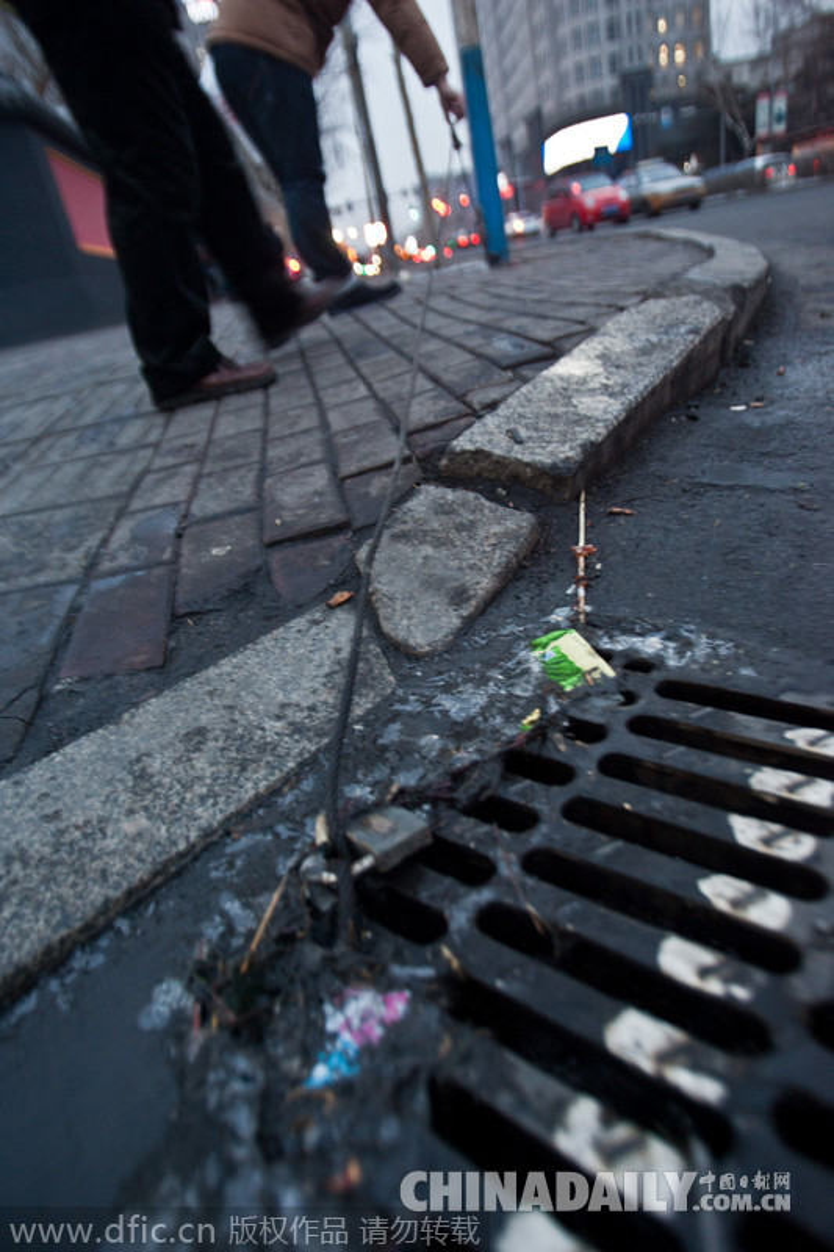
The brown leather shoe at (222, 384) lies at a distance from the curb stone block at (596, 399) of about 0.94 m.
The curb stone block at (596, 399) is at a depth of 1.20 m.
